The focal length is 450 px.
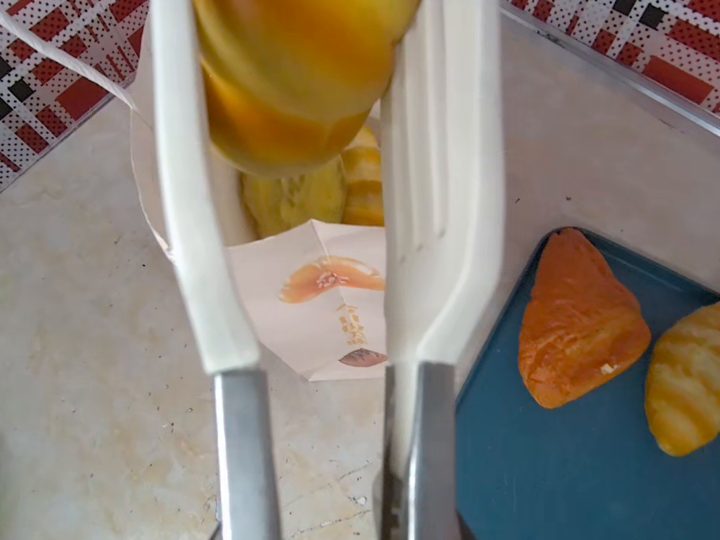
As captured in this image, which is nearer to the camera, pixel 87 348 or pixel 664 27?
pixel 87 348

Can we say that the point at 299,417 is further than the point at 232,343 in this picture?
Yes

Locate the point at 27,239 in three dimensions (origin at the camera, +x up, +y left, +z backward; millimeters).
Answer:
(32, 361, -469)

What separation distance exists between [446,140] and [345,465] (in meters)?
0.350

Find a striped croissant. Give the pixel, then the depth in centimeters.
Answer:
(706,373), 34.4 centimeters

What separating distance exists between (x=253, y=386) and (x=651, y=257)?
44.8 centimetres

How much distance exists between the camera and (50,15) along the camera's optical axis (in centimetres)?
48.3

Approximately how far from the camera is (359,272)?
20.0 centimetres

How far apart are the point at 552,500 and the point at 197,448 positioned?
29.0 centimetres

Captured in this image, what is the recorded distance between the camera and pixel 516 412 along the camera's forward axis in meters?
0.381

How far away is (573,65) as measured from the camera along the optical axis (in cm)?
51.3

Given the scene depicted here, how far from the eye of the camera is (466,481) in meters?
0.365

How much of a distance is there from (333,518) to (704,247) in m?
0.398

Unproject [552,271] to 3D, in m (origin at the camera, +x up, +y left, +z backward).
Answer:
(-0.001, -0.158, -0.387)

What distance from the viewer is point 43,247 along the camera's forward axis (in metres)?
0.464

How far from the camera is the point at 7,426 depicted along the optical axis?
40.1 cm

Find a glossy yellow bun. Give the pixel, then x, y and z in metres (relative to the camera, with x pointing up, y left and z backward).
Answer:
(302, 17), at (0.039, 0.010, -0.075)

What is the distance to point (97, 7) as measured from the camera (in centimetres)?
51.8

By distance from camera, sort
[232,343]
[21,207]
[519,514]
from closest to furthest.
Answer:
[232,343], [519,514], [21,207]
